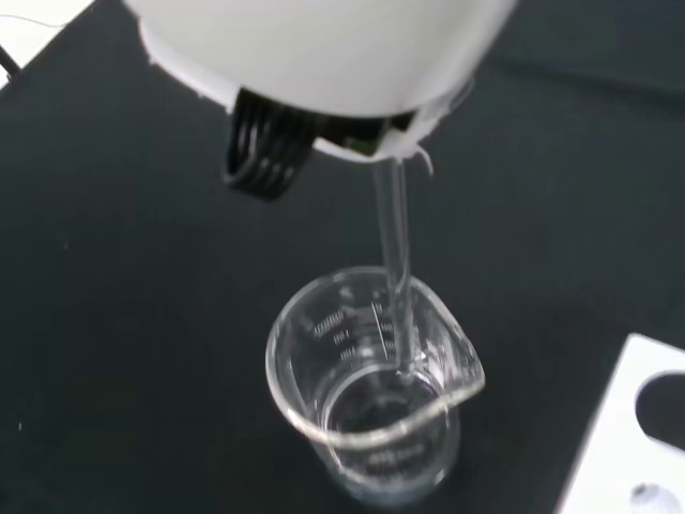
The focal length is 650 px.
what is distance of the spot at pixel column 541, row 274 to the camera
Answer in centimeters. 34.0 centimeters
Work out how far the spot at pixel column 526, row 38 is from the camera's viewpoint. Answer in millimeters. 440 millimeters
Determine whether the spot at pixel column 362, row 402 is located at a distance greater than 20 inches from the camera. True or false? False
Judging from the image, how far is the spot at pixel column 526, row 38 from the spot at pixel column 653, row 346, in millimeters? 282 millimeters
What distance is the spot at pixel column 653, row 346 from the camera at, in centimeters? 22.1 centimeters
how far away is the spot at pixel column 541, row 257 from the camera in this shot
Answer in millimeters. 346 millimeters
